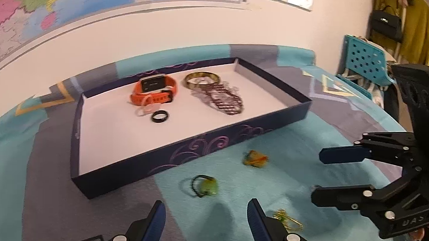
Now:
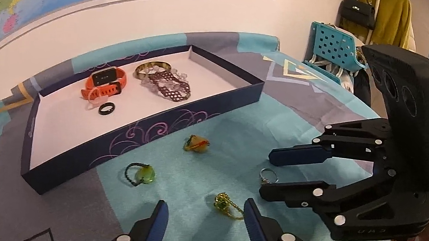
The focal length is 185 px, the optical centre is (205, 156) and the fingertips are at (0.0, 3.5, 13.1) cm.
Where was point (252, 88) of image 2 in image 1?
[301, 107]
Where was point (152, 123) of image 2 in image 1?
[214, 136]
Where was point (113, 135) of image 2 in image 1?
[177, 146]
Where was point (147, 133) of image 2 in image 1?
[209, 145]
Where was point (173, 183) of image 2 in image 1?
[236, 196]
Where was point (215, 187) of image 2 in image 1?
[274, 201]
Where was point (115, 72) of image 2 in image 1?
[164, 80]
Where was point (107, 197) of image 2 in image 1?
[168, 207]
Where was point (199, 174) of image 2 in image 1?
[259, 188]
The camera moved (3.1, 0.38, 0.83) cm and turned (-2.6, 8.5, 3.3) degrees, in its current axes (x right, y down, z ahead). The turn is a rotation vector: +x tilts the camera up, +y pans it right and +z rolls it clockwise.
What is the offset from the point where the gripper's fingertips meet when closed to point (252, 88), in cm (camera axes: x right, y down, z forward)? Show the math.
In image 1: (301, 107)
Lens distortion: too large to triangulate
Estimated depth ≈ 21.6 cm
Right of the camera ≈ 5.9 cm
Down from the camera ≈ -8.6 cm
Offset = (right, down, depth) − fingertips = (5.9, -8.6, 21.6) − (0.0, 3.5, 13.1) = (5.9, -12.1, 8.5) cm
Between the fingers? no
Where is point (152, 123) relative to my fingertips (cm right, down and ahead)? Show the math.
In image 1: (214, 136)
Lens distortion: too large to triangulate
Estimated depth ≈ 16.1 cm
Right of the camera ≈ -4.8 cm
Down from the camera ≈ -3.0 cm
Offset = (right, down, depth) − fingertips = (-4.8, -3.0, 16.1) − (0.0, 3.5, 13.1) = (-4.8, -6.5, 3.0) cm
Between the fingers? no
